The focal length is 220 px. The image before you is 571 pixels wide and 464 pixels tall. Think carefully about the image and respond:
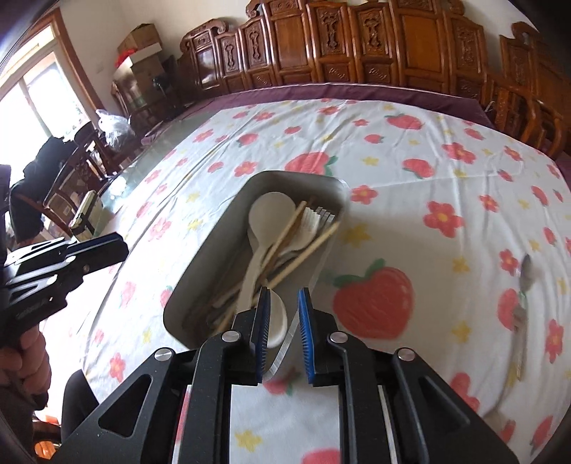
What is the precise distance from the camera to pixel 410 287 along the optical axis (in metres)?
0.185

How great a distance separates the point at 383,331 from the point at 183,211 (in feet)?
1.119

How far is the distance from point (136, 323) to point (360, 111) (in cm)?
57.8

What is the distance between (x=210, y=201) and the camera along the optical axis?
34.0cm

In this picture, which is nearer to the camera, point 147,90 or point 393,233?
point 393,233

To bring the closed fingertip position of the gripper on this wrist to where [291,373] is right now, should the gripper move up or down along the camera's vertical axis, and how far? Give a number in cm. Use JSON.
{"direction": "down", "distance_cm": 8.1}

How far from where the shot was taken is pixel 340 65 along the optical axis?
2.740ft

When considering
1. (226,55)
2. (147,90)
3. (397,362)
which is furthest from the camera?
(147,90)

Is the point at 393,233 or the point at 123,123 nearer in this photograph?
the point at 393,233

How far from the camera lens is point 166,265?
0.284 m

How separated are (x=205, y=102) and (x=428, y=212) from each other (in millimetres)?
1583

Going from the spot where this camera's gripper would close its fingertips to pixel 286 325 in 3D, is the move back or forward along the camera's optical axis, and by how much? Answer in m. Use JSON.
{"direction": "forward", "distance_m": 0.050}

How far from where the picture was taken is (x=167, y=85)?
1.197 metres

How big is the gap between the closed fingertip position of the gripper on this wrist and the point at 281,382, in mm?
96

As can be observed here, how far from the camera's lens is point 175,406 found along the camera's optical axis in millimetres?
51

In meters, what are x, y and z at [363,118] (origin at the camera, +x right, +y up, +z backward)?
(0.166, 0.257, -0.389)

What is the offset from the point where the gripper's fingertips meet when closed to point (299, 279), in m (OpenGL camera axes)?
(0.015, -0.003, -0.093)

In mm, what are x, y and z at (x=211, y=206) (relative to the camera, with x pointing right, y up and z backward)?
(-115, 54, -332)

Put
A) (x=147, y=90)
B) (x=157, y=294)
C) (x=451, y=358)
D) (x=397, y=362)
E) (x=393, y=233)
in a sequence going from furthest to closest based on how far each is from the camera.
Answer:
1. (x=147, y=90)
2. (x=157, y=294)
3. (x=393, y=233)
4. (x=451, y=358)
5. (x=397, y=362)

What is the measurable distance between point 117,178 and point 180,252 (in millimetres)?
613

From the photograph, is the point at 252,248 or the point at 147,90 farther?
the point at 147,90

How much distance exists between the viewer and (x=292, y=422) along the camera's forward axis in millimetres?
141

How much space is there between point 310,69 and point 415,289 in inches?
48.53

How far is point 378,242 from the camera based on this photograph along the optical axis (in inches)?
8.80

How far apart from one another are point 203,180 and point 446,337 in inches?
17.17

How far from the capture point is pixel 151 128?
129.6cm

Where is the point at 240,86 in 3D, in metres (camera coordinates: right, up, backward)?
(-0.293, 1.034, -1.186)
